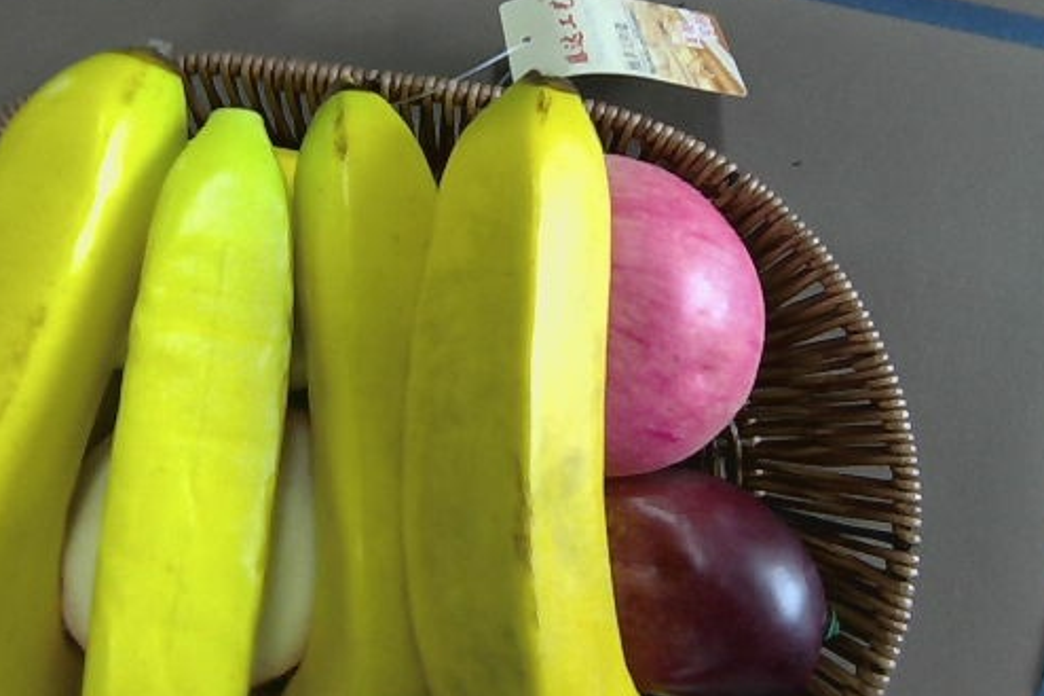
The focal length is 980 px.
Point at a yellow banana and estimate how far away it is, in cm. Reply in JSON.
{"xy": [203, 381], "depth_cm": 20.7}
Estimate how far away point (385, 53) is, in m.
0.327
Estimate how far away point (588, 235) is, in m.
0.212
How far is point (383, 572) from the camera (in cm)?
21.4
